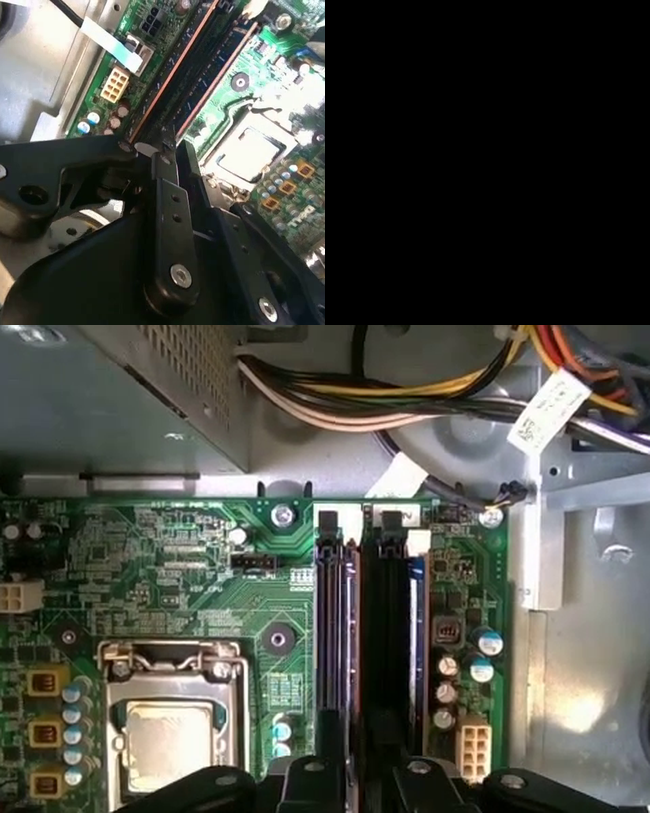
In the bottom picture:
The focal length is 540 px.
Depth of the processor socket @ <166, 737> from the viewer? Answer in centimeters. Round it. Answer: 19 centimeters
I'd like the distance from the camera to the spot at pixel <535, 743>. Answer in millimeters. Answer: 210 millimeters
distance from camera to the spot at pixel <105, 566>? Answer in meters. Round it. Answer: 0.19 meters
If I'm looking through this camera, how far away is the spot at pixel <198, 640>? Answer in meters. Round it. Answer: 0.19 meters
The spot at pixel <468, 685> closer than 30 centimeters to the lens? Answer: Yes
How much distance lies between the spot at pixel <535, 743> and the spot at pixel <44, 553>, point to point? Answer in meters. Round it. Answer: 0.20 meters
